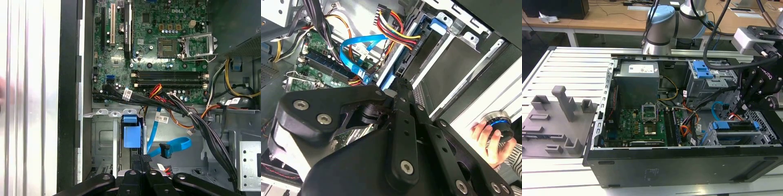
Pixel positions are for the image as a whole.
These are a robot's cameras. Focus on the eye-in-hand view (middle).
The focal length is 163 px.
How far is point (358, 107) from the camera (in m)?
0.102
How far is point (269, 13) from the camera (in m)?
0.156
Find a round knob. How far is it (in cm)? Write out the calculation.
Position in the image: (499, 122)
Opposite edges: (492, 111), (505, 141)
Apparent size = sqrt((505 - 492)^2 + (141 - 111)^2) = 33 px
Actual size: about 7.6 cm
Distance from the camera = focal length * actual size / apparent size = 163 * 7.6 / 33 = 37.5 cm
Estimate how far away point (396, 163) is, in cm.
6.2
